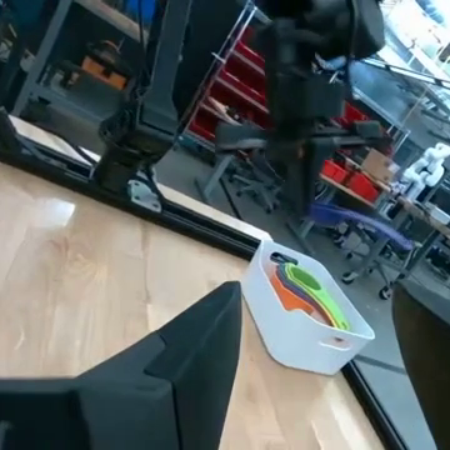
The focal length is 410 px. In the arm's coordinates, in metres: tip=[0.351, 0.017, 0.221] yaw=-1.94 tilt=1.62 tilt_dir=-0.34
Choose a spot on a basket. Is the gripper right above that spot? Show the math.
Basket: at (294, 340)
Spot straight below the gripper: below the image
Offset right in the image ≈ 0.125 m
Offset up in the image ≈ 0.334 m
Image right, in the arm's axes = (cos(yaw), sin(yaw)) = (cos(-1.94), sin(-1.94)) = (-0.361, -0.933)
Image up, in the arm's axes = (-sin(yaw), cos(yaw)) = (0.933, -0.361)
Move = offset right × image right + offset up × image up = 0.125 × (-0.361, -0.933) + 0.334 × (0.933, -0.361) = (0.266, -0.237) m
Goal = tip + move = (0.351, 0.017) + (0.266, -0.237) = (0.617, -0.220) m
Distance to move = √(0.266² + (-0.237)²) = 0.356 m
Lined up (within 0.02 m)? 0.356 ≥ 0.02, so no
